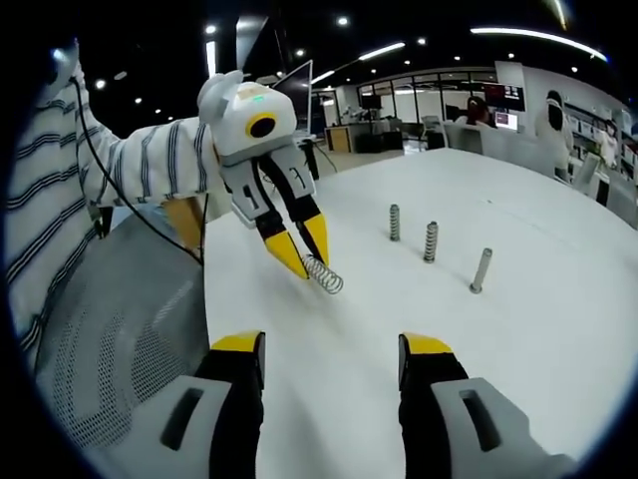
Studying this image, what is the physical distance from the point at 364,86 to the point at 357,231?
6.490m

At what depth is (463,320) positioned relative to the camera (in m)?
0.181

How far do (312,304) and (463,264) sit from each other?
210 mm

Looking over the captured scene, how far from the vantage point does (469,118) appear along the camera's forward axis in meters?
1.216

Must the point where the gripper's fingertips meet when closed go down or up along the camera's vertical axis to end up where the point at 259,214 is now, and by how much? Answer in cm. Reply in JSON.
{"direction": "up", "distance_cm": 8.8}

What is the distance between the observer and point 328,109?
529.3 cm

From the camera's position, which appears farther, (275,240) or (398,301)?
(398,301)

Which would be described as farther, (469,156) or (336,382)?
(469,156)

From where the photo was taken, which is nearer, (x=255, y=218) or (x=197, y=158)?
(x=255, y=218)

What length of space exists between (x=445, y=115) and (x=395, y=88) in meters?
1.603

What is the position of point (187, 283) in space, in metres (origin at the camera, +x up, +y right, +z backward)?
(-0.066, -0.233, -0.293)

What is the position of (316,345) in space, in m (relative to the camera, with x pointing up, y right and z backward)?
(-0.103, -0.011, -0.197)

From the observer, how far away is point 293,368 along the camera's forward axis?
178mm

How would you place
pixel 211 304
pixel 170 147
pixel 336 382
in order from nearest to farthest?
pixel 336 382 < pixel 170 147 < pixel 211 304

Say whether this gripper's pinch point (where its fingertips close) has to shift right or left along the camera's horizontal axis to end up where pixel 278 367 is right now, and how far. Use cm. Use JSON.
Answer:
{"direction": "left", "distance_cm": 5.3}

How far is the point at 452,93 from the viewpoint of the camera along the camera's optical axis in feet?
11.762

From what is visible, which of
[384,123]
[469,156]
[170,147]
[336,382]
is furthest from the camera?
[384,123]

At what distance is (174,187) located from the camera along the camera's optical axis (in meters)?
0.222

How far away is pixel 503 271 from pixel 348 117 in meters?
5.677

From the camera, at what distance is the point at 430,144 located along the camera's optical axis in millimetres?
3795

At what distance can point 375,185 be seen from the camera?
0.557m

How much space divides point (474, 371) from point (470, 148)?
181.4 cm

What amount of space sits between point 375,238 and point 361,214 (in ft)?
0.311

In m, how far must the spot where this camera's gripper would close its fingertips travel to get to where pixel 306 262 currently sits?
0.082

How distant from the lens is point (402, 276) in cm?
25.7

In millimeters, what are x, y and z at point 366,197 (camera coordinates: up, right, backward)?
(112, 93, -492)

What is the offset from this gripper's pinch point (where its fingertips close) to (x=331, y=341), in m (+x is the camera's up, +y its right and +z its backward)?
(-0.037, 0.000, -0.073)
